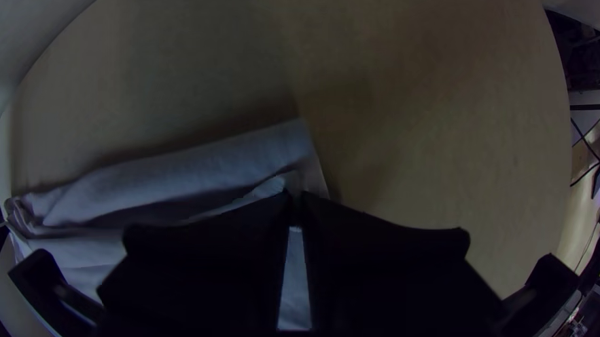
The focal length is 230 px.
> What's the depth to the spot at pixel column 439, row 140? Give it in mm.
Roughly 131 mm from the viewpoint.
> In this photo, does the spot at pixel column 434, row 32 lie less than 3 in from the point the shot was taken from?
no
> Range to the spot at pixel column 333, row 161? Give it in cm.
Close to 13.5 cm.
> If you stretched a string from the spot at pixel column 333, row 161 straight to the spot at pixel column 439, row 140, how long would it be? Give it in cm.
It comes to 7.1 cm.
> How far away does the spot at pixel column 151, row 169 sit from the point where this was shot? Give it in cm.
Somewhere near 11.6 cm.
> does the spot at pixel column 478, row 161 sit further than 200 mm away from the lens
no
